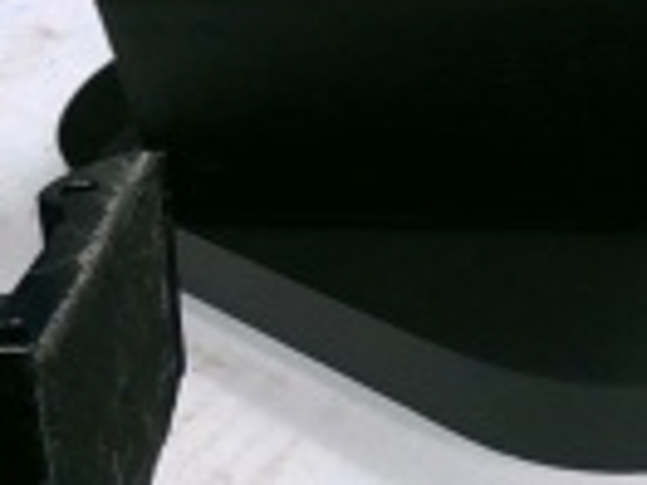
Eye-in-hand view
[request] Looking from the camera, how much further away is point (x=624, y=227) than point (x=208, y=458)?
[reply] Approximately 4.6 cm.
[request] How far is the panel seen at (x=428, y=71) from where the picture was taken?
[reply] The camera is 31.3 cm from the panel seen at (x=428, y=71).
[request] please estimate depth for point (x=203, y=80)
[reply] It's roughly 33.6 cm from the lens.
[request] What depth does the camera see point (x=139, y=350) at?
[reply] The depth is 9.9 cm.
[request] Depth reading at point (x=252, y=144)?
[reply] 34.7 cm, roughly.
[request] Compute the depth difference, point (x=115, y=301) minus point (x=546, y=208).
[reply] -23.9 cm, approximately.
